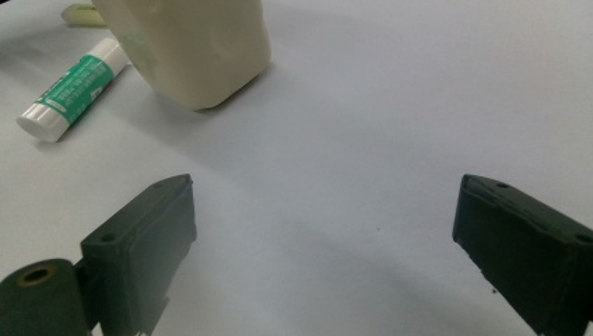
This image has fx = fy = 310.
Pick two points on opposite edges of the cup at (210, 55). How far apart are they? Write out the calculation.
True size ≈ 9.4 cm
Edges: (127, 55), (270, 55)
Apparent size = 270 − 127 = 143 px
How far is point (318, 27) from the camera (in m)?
0.26
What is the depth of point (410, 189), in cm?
15.3
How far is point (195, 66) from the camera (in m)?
0.18
